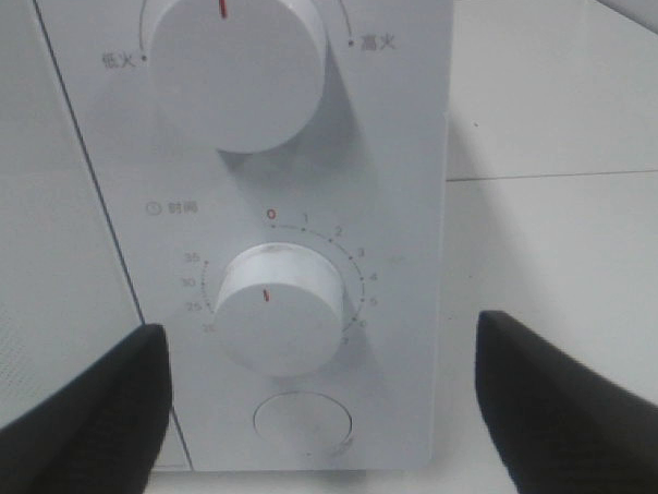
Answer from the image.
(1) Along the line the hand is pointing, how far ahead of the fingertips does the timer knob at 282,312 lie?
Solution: about 23 mm
